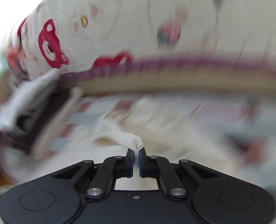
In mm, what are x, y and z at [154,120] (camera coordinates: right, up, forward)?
(46, -24, 389)

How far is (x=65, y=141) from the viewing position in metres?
0.472

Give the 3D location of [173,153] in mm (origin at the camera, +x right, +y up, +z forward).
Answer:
(81, -92, 303)

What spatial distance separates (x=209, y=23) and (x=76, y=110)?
0.615 meters

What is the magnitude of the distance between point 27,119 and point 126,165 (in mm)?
507

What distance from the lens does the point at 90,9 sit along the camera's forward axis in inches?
14.57

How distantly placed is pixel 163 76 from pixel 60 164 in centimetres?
45.8

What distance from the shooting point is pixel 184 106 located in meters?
0.395

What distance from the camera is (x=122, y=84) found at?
55.5 cm

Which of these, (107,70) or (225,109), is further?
(107,70)

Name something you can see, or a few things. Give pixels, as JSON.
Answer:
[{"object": "cream garment", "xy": [133, 141]}]

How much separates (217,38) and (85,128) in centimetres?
52.3

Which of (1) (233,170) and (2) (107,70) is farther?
(2) (107,70)

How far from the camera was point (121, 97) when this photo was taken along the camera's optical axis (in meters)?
0.561

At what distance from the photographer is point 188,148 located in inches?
11.77

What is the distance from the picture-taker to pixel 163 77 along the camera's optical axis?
0.469 m

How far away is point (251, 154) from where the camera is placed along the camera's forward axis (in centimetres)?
23.6

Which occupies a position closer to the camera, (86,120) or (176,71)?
(176,71)
